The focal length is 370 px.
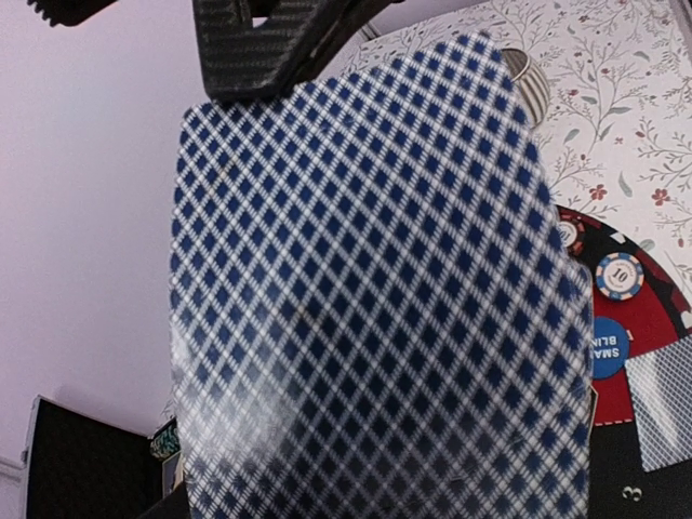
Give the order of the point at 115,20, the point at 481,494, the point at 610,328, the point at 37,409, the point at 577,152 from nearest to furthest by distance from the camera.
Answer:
the point at 481,494
the point at 610,328
the point at 577,152
the point at 37,409
the point at 115,20

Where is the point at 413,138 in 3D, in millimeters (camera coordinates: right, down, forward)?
(12, -20, 61)

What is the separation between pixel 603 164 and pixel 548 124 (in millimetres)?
91

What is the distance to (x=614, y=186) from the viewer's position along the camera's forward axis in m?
0.275

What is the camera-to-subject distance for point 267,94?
2.49 inches

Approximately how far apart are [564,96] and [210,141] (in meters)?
0.443

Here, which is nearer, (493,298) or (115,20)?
(493,298)

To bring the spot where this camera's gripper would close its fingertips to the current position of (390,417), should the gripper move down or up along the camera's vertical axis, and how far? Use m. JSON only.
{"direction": "up", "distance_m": 0.025}

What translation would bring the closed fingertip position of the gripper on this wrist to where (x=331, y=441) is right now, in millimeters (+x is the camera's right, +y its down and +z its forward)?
(-2, -19, -35)

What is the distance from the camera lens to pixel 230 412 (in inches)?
2.49

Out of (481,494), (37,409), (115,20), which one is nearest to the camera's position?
(481,494)

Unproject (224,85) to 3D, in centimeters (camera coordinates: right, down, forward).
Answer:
(-2.3, -3.2, 6.3)

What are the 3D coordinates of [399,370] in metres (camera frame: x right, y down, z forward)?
(0.009, 0.019, 0.058)

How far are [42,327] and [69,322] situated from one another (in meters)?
0.049

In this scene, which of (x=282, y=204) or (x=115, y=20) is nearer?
(x=282, y=204)

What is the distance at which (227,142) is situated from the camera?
2.59 inches

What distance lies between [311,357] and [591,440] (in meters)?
0.257

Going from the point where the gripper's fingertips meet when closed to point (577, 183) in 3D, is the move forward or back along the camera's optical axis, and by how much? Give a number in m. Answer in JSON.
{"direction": "forward", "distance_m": 0.209}

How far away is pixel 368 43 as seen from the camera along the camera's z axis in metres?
0.795

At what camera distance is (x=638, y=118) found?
11.00 inches

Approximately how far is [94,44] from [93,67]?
4.3cm

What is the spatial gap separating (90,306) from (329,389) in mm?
605

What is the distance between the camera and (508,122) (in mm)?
58

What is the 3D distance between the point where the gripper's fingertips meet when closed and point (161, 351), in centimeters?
60.8

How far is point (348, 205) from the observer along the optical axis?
6.1cm

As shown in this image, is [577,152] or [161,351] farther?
[161,351]

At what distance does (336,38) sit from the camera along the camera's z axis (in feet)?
0.223
